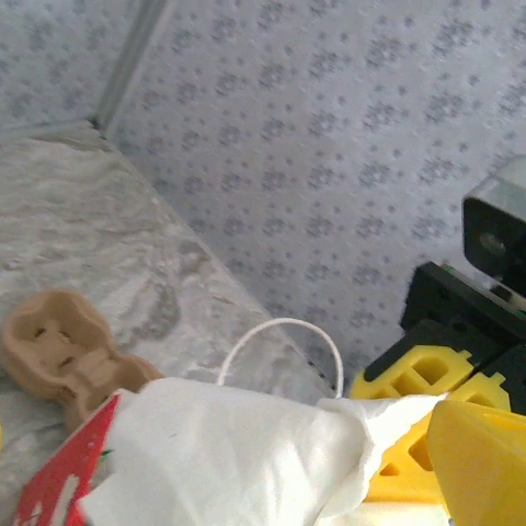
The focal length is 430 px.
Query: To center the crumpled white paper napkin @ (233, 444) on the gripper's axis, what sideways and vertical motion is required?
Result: Right 8 millimetres, down 52 millimetres.
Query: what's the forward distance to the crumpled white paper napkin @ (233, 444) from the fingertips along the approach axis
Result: About 41 millimetres.
